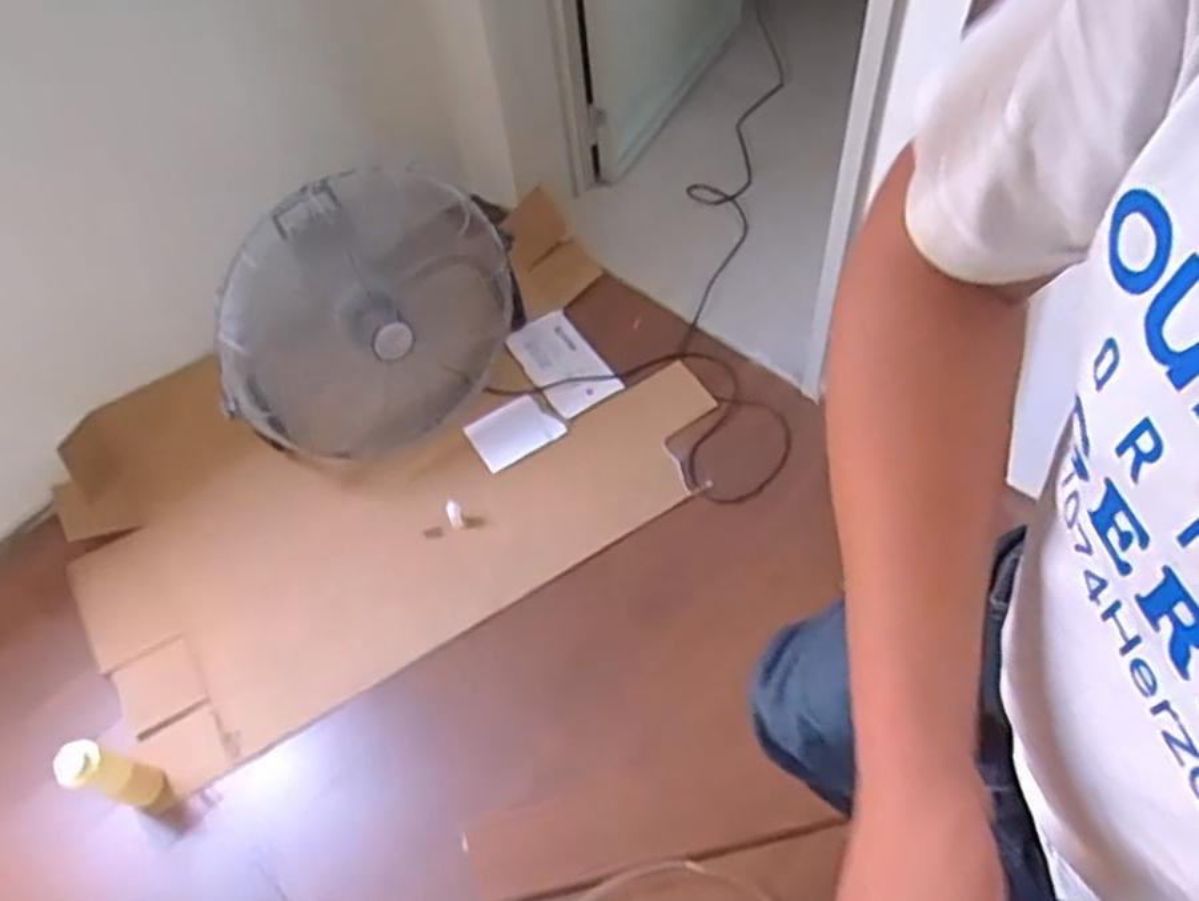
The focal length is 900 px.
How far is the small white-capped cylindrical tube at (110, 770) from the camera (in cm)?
137.2
